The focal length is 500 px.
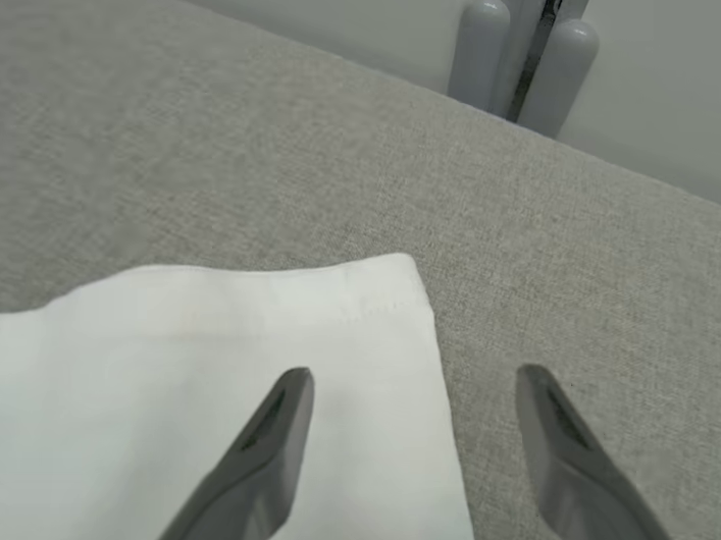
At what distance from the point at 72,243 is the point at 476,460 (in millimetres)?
130

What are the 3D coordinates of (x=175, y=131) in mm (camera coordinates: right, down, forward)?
(-62, -46, 184)

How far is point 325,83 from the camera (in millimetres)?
209

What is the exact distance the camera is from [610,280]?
0.522 ft

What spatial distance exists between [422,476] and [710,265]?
0.13 metres

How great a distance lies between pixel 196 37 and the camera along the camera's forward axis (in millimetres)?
220

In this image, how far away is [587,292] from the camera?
15.6cm

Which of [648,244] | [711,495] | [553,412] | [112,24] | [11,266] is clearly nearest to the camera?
[553,412]

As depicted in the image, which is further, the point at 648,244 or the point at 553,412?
the point at 648,244

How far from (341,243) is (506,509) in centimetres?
9.1

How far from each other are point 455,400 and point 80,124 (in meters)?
0.15

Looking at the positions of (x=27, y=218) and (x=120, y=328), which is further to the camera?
(x=27, y=218)

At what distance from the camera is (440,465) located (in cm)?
12.2

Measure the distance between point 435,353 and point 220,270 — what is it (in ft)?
0.21

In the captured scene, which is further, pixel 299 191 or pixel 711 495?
pixel 299 191

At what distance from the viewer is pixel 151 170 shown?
0.567ft

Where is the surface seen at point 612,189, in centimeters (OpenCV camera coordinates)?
(9.4, -3.1, 18.5)

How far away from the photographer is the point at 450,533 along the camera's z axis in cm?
11.3

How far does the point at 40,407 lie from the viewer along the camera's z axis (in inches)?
4.98

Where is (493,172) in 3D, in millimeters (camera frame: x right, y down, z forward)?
(48, -35, 185)

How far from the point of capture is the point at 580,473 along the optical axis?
7.1 centimetres

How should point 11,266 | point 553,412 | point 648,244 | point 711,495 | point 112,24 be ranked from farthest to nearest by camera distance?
point 112,24 > point 648,244 > point 11,266 > point 711,495 > point 553,412

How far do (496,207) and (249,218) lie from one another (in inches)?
3.22
